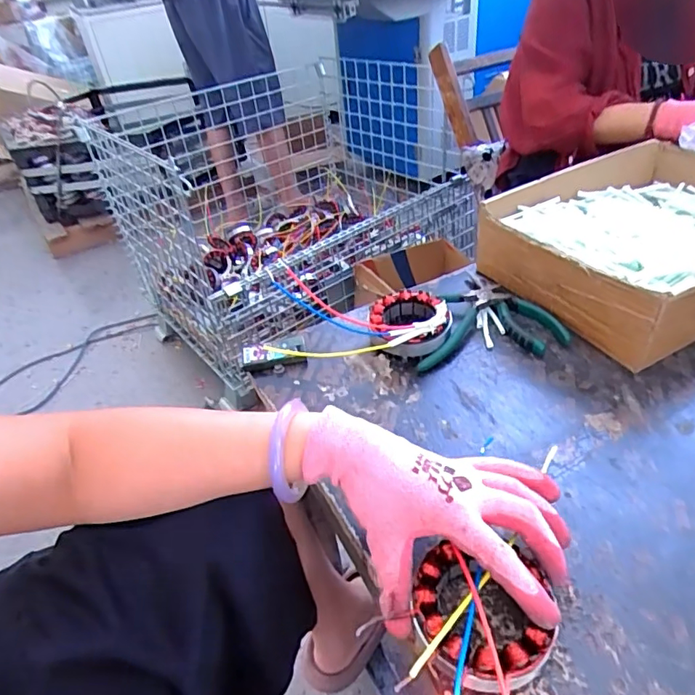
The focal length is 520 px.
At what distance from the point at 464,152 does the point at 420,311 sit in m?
0.710

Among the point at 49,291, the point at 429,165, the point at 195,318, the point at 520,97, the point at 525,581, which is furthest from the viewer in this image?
the point at 49,291

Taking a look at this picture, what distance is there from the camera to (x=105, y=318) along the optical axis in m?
1.715

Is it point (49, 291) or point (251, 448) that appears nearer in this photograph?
point (251, 448)

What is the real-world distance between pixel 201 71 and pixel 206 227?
674 millimetres

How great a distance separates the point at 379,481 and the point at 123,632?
8.26 inches

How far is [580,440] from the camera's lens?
44.1 centimetres

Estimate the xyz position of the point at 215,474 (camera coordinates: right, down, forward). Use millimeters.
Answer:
(-89, 86, 350)

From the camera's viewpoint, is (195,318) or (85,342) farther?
(85,342)

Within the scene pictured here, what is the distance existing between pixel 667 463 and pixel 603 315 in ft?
0.498

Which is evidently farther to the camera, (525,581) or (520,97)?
(520,97)

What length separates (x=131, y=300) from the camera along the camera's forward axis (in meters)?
1.787

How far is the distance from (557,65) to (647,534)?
2.878 feet

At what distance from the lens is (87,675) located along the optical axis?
0.344 metres

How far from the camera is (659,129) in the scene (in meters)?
0.801

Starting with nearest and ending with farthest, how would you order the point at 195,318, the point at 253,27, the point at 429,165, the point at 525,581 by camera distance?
the point at 525,581 < the point at 195,318 < the point at 429,165 < the point at 253,27

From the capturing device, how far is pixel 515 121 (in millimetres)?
1073

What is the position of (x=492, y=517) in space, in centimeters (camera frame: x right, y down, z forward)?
(9.1, 10.7, 32.4)

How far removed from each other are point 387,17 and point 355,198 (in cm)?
59.3

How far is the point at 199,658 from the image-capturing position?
1.287 ft

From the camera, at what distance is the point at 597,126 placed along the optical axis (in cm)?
85.3

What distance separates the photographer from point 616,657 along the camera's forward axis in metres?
0.316

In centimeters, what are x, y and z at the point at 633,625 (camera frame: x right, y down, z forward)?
(18.2, 17.7, 32.9)
